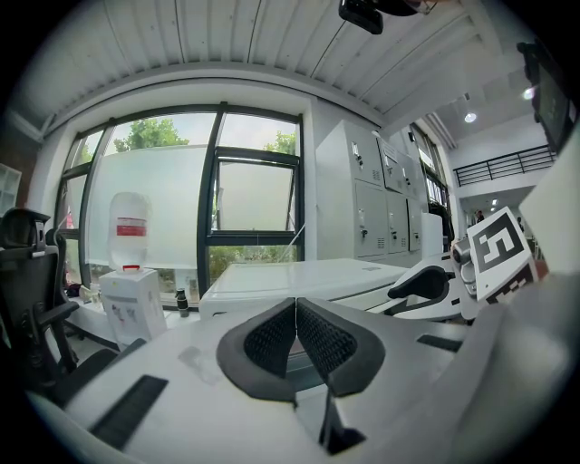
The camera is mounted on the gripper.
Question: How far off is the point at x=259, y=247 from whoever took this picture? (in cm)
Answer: 126.4

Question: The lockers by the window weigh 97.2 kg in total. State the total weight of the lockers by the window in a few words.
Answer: 97.2 kg

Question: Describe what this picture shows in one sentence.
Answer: A fisheye view from a gripper with black textured fingers shows a bright white room with large windows, a water dispenser, a black office chair, lockers and a black-and-white square marker.

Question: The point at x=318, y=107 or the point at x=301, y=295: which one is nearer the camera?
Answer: point at x=301, y=295

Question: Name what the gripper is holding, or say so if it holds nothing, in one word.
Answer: Nothing

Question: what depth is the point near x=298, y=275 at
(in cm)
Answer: 26.9

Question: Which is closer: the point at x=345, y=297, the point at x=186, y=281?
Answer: point at x=345, y=297

